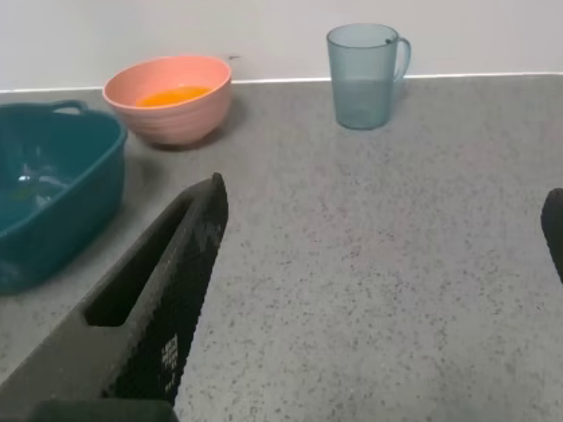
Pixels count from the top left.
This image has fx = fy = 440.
Suppose the picture is shown in a mirror. Does the bowl at (176, 124) then appear on the right? Answer: yes
Which half of the frame is the better place to drop a tool that must not touch the bowl at (176, 124), left or right? Answer: right
